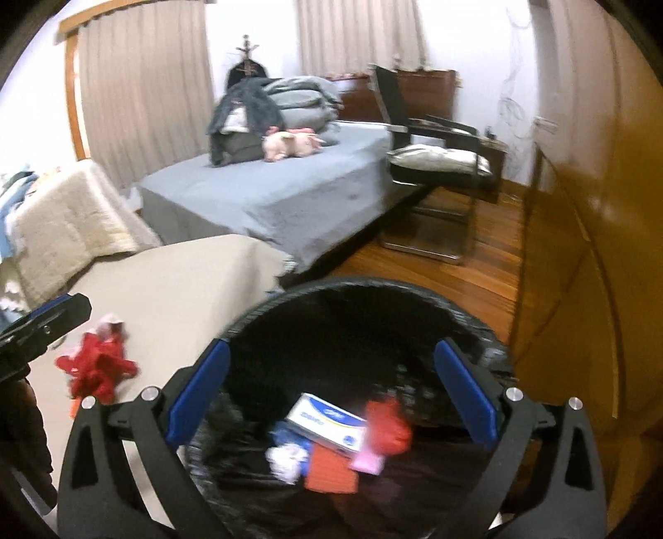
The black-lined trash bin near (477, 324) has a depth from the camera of 25.2 centimeters.
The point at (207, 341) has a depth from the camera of 30.0 centimeters.
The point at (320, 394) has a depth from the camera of 34.5 centimeters.
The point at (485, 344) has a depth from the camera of 22.8 centimeters.
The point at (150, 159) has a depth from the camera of 185.5 centimeters.
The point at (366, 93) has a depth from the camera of 207.9 centimeters.
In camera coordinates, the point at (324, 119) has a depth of 129.6 centimeters.
